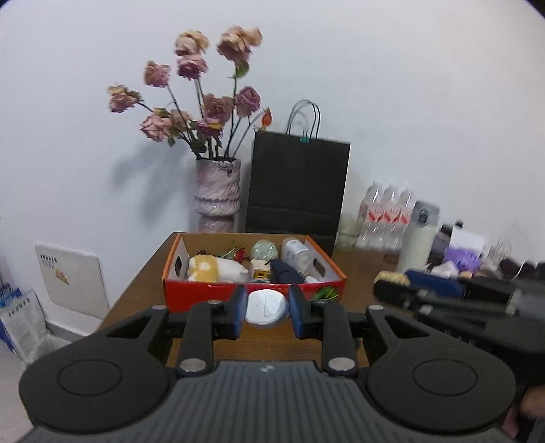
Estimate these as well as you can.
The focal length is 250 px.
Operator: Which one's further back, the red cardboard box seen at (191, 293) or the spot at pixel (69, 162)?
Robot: The spot at pixel (69, 162).
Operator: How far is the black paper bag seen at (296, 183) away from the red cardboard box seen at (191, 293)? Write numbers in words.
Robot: Thirty-nine centimetres.
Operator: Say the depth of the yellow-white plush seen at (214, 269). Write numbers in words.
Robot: Forty-six centimetres.
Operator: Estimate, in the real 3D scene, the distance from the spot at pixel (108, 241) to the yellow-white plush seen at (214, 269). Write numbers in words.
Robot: Fifty-eight centimetres.
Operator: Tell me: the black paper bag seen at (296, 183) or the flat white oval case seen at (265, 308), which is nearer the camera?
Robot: The flat white oval case.
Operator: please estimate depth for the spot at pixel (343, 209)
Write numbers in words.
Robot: Seventy-eight centimetres.
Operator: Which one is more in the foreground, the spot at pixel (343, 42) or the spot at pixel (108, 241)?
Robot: The spot at pixel (343, 42).
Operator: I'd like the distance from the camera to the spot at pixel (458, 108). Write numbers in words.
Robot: Sixty-five centimetres.
